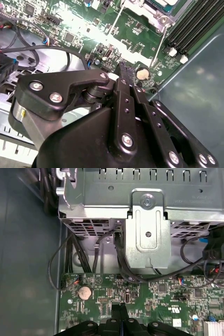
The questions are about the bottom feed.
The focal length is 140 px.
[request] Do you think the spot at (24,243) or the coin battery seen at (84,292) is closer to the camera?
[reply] the spot at (24,243)
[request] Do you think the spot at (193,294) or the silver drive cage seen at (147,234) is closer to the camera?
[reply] the silver drive cage seen at (147,234)
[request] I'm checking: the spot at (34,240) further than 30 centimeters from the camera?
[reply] no
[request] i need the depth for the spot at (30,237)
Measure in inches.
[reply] 5.6 inches
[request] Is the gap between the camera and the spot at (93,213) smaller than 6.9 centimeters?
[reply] no
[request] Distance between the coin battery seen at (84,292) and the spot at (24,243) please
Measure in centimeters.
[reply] 11.6 centimeters
